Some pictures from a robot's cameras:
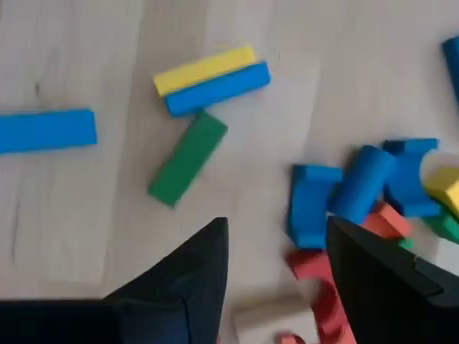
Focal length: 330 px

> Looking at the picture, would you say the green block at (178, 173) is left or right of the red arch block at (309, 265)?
left
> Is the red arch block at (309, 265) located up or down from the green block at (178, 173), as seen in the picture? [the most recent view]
down
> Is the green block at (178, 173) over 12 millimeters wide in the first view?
yes
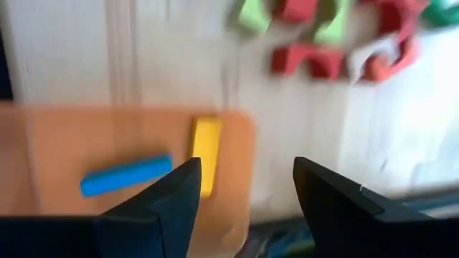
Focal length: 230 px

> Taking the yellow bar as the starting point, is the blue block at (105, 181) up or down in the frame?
down
